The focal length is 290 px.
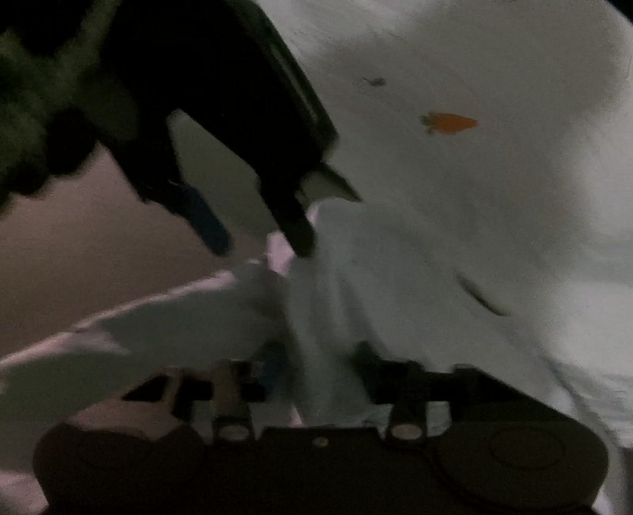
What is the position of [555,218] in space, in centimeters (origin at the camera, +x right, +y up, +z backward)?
(31.0, 7.4, -29.8)

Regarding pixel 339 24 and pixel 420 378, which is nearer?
pixel 420 378

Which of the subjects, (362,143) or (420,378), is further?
(362,143)

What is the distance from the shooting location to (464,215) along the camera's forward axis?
0.374 metres

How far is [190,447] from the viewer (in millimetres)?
48

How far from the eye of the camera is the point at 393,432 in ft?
0.180

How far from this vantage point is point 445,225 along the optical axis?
0.377m

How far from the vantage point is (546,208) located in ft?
0.994

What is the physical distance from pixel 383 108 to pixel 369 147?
0.216 ft

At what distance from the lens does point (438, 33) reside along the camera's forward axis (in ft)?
0.973

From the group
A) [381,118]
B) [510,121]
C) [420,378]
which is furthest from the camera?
[381,118]

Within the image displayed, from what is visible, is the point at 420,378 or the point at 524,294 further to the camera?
the point at 524,294

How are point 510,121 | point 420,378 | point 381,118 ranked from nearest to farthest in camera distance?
1. point 420,378
2. point 510,121
3. point 381,118

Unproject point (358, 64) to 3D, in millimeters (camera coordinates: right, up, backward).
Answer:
(55, 333, -382)

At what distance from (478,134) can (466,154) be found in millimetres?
36

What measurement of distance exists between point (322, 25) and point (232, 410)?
56.7 centimetres

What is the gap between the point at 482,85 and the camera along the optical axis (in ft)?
0.978

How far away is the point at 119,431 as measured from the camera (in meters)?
0.046

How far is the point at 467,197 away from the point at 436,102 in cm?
14.3

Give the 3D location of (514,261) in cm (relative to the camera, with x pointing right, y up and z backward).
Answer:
(26.4, 1.7, -34.6)

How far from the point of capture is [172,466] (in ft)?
0.134

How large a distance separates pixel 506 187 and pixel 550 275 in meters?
0.137

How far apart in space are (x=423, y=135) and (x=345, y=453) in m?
0.422
